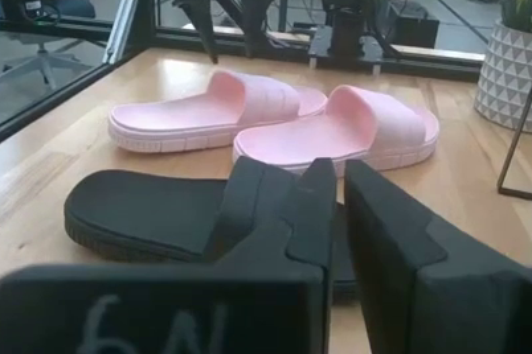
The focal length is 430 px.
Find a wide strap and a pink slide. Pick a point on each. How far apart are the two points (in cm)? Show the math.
Wide strap: at (269, 98), depth ≈ 47.7 cm
Pink slide: at (196, 122), depth ≈ 45.5 cm
Difference in the image plane ≈ 8.0 cm
Depth difference = 47.7 - 45.5 = 2.2 cm
Straight-line distance = √(difference in the image plane² + depth difference²) = √(8.0² + 2.2²) = 8.3 cm
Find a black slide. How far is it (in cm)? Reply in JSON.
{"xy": [146, 218], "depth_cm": 30.7}
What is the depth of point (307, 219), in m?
0.073
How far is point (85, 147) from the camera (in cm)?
44.3
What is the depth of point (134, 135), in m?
0.426
